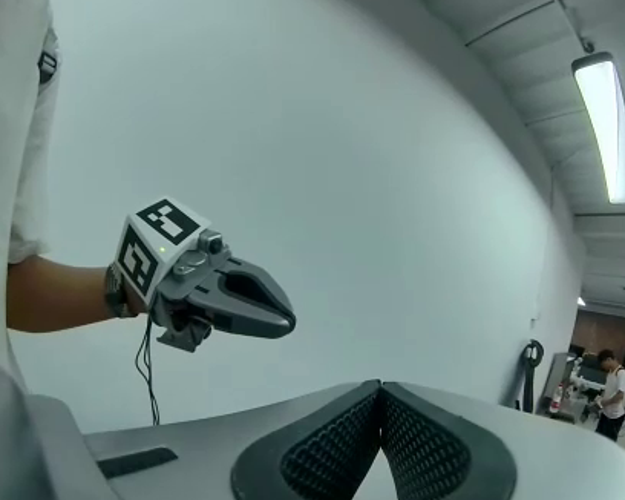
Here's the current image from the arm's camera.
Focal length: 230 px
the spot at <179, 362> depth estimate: 52.4 centimeters
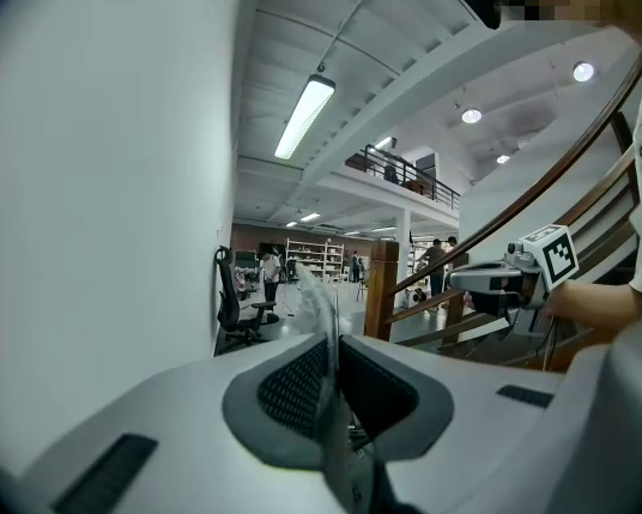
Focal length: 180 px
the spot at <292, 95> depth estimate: 128.1 centimeters
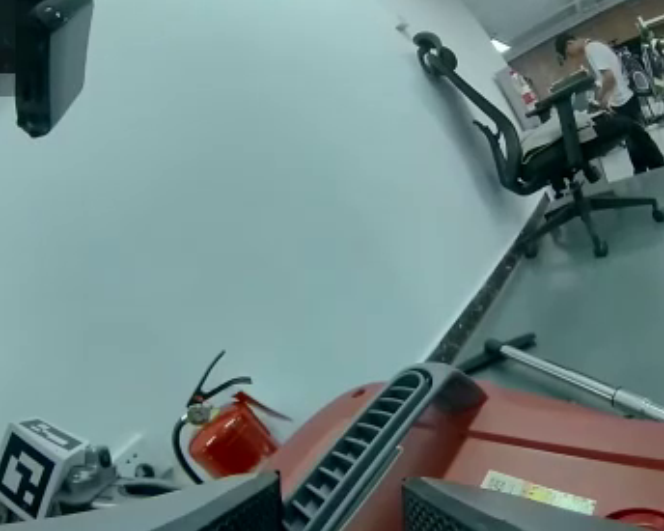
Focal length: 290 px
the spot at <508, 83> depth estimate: 188.4 centimeters
